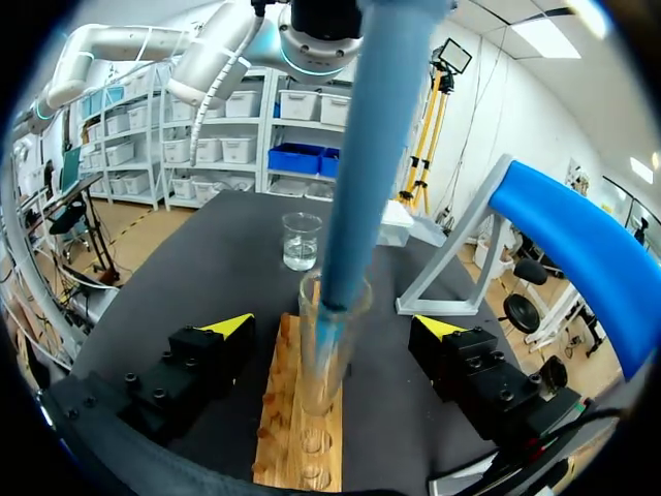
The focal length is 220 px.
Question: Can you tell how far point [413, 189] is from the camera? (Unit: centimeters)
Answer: 185.1 cm.

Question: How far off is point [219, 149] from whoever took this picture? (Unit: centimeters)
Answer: 168.6 cm.

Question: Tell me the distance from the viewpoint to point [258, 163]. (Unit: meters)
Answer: 1.670 m.

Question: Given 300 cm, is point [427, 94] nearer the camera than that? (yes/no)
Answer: Yes.

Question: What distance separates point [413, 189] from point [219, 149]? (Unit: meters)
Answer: 1.830 m.

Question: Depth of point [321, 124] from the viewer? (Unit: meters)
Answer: 1.470 m.

